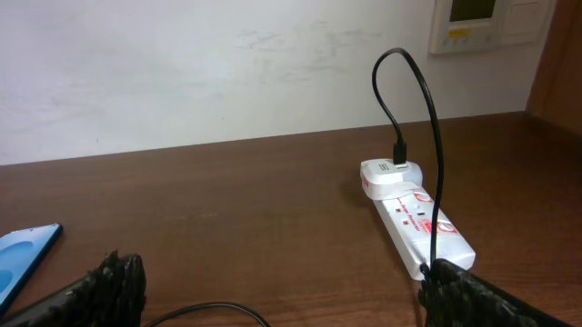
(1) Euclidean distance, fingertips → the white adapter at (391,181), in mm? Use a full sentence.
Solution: From the end effector fingertips to the white adapter at (391,181) it is 290 mm.
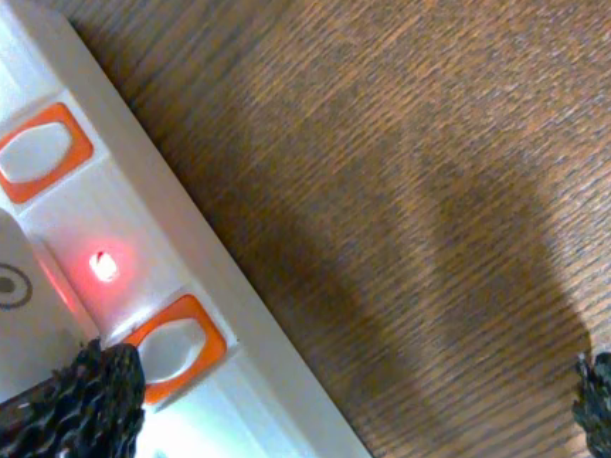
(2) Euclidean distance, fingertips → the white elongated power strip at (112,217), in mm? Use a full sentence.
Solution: From the end effector fingertips to the white elongated power strip at (112,217) it is 65 mm.
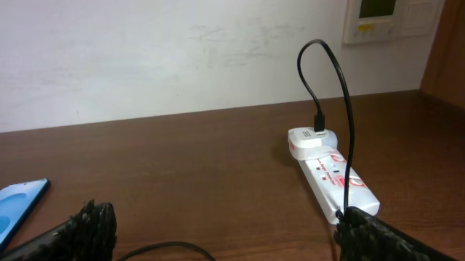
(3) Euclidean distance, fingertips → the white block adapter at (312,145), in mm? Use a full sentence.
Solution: From the end effector fingertips to the white block adapter at (312,145) it is 290 mm.
